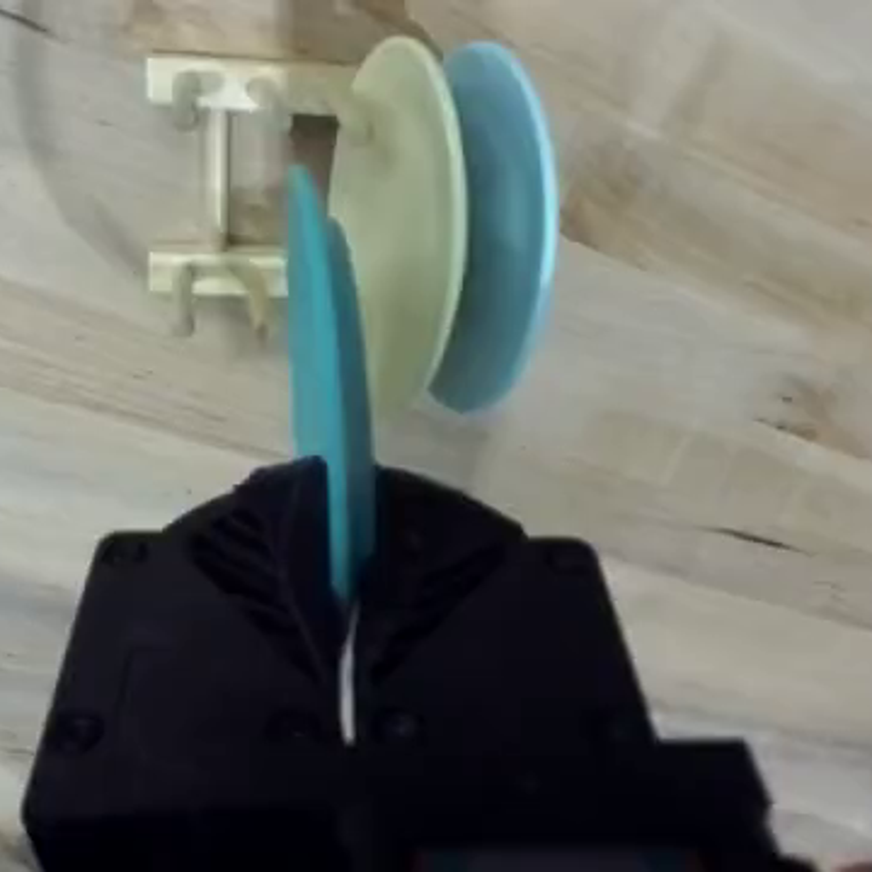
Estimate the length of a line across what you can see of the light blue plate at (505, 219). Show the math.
Physical size ≈ 10.1 cm
Edges: (489, 404), (505, 49)
Apparent size = √((505 - 489)² + (404 - 49)²) = 355 px
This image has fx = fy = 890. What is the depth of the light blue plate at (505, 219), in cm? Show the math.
Depth = focal length × physical size / apparent size = 890 × 10.1 / 355 = 25.3 cm
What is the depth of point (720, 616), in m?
0.474
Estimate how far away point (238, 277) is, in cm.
33.1
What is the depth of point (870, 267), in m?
0.385
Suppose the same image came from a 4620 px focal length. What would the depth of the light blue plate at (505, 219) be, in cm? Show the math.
Depth = focal length × physical size / apparent size = 4620 × 10.1 / 355 = 131.4 cm
